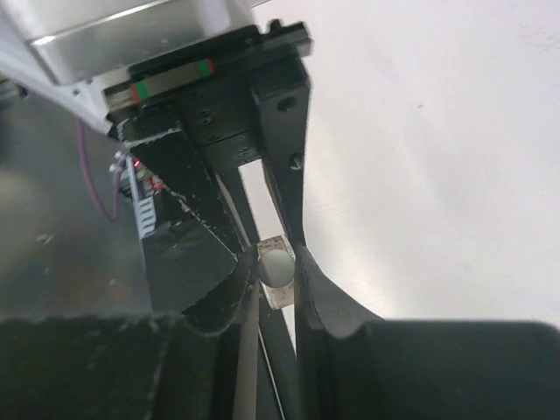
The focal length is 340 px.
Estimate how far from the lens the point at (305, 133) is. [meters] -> I'd estimate 0.15 m.
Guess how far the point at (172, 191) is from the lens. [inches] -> Approximately 6 in.
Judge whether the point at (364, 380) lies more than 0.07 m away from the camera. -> Nope.
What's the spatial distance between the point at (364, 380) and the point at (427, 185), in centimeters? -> I get 44 cm.
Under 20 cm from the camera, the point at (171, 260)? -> Nope.
